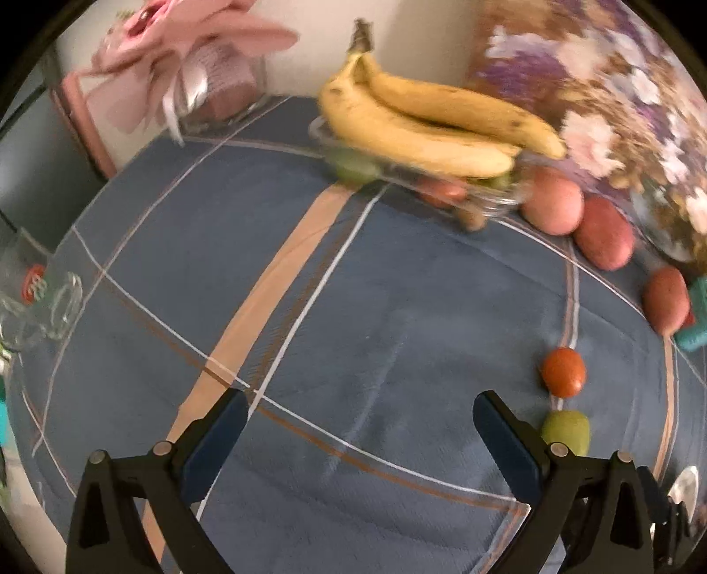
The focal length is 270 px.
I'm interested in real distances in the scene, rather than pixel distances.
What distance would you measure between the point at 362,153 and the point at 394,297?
116 mm

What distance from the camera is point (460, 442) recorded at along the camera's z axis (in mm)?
146

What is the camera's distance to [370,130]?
0.173m

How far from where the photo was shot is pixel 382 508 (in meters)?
0.130

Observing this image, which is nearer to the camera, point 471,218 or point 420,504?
point 420,504

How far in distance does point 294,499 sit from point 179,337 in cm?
13.9

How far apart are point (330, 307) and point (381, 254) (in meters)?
0.056

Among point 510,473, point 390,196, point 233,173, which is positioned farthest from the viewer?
point 233,173

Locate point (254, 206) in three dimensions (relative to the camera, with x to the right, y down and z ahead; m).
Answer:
(-0.094, -0.094, 0.223)

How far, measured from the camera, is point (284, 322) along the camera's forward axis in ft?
0.583

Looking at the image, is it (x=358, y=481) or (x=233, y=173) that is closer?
(x=358, y=481)

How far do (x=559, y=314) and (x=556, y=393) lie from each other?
73mm

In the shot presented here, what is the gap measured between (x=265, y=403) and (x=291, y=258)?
10.7 centimetres

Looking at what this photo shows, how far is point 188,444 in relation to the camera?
0.208ft

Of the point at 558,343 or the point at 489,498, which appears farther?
the point at 558,343

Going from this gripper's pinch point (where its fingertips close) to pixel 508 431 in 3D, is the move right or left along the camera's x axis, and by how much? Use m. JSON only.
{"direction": "right", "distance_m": 0.051}

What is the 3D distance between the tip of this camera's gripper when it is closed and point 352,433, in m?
0.043

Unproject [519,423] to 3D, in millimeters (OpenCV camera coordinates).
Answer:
(56, 39, 75)

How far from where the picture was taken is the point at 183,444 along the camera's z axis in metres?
0.063

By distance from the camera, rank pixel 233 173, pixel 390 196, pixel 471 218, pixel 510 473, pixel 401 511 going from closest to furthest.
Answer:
pixel 510 473, pixel 401 511, pixel 471 218, pixel 390 196, pixel 233 173

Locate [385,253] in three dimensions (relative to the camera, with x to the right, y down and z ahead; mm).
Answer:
(22, -43, 201)

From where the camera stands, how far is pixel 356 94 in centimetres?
17.6

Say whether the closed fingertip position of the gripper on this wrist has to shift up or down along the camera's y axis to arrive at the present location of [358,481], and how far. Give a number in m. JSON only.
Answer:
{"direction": "down", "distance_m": 0.066}

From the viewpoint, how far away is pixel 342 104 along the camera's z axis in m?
0.172

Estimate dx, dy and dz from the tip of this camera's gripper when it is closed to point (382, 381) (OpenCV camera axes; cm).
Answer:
(1.5, 1.0, 3.2)

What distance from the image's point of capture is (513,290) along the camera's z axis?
7.47 inches

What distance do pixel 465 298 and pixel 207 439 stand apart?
17.9 centimetres
